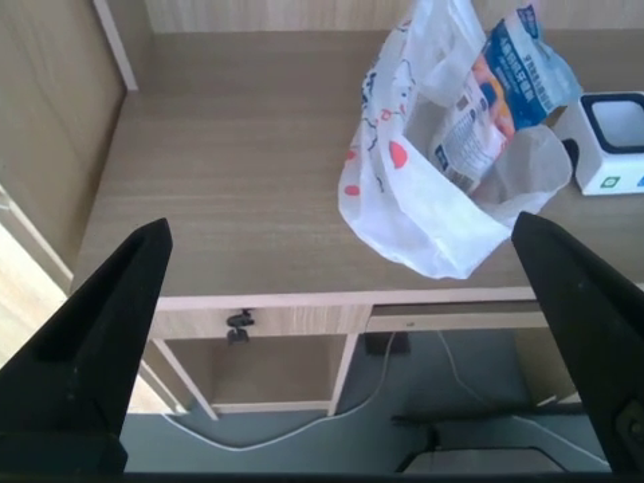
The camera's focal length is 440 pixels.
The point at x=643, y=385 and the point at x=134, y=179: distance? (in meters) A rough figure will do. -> Looks like 0.50 meters.
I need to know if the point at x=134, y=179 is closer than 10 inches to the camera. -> no
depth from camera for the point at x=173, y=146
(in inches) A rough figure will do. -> I'd estimate 21 inches.
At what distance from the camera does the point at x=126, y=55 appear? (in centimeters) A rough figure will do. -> The depth is 54 centimeters.
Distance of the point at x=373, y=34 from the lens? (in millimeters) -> About 680 millimeters from the camera.
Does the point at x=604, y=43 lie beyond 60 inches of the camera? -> no
